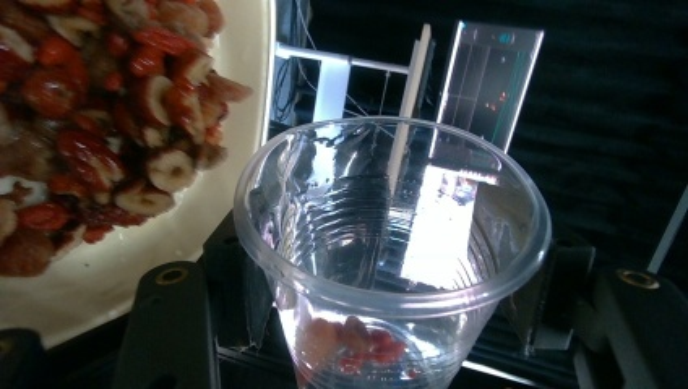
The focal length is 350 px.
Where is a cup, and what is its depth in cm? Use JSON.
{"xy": [393, 214], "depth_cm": 13.7}
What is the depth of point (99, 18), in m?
0.091
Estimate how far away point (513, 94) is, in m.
1.622
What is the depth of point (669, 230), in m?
1.941
